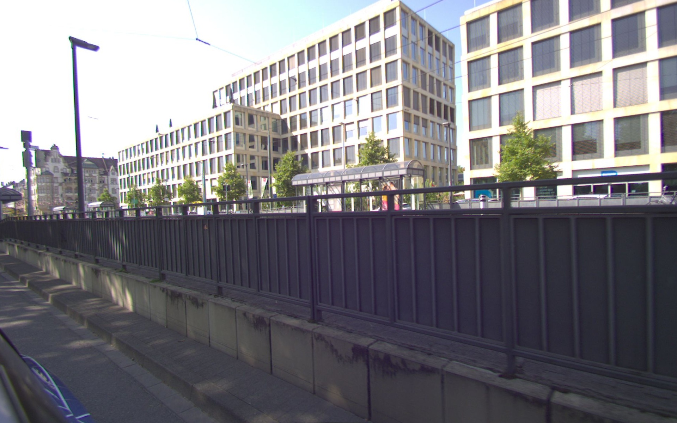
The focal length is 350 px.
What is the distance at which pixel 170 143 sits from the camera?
77.8 metres

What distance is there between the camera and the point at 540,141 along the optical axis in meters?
24.6

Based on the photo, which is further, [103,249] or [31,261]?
[31,261]

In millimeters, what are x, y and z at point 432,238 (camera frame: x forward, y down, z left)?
(13432, 1056, -3806)

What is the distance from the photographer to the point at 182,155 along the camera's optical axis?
7427 centimetres

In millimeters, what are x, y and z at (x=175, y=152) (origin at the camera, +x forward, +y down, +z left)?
(76008, -12127, 34148)

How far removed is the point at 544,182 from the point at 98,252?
27.4 metres

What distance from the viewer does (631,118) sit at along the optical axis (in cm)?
2671

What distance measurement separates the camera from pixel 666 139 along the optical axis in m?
25.4

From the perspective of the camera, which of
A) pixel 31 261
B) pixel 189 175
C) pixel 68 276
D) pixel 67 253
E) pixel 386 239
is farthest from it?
pixel 189 175

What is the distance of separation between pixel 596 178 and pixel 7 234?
36993 mm

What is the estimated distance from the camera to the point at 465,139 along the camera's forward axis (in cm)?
3464

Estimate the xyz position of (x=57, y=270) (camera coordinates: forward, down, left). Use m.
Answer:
(7.81, 1.30, 6.13)

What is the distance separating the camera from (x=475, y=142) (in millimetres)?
34402

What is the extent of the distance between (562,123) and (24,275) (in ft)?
114

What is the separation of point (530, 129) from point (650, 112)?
25.6ft

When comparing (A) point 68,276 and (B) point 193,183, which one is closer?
(A) point 68,276

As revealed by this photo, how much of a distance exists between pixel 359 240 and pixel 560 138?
80.4 feet

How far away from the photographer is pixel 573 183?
29202 millimetres

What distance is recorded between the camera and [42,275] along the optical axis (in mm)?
8292

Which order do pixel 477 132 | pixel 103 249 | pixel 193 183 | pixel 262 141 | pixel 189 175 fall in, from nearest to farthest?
pixel 103 249
pixel 477 132
pixel 193 183
pixel 262 141
pixel 189 175

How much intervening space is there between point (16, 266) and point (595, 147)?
35.6 metres
